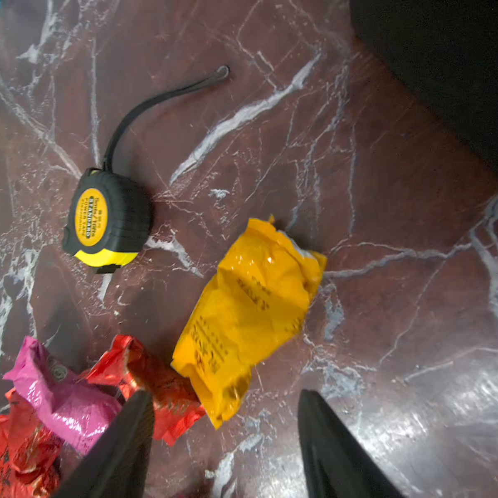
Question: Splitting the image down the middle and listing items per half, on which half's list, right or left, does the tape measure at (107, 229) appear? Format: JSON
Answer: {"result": "left"}

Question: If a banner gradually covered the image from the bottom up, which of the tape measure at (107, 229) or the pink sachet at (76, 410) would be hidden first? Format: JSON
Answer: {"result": "the pink sachet"}

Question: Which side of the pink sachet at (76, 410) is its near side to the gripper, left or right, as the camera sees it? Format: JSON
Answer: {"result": "right"}

